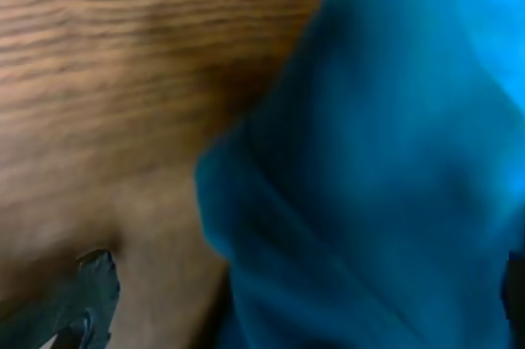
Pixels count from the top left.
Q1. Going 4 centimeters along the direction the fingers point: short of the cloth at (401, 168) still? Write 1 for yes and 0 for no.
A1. 0

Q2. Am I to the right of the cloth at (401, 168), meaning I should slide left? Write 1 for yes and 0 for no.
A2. 0

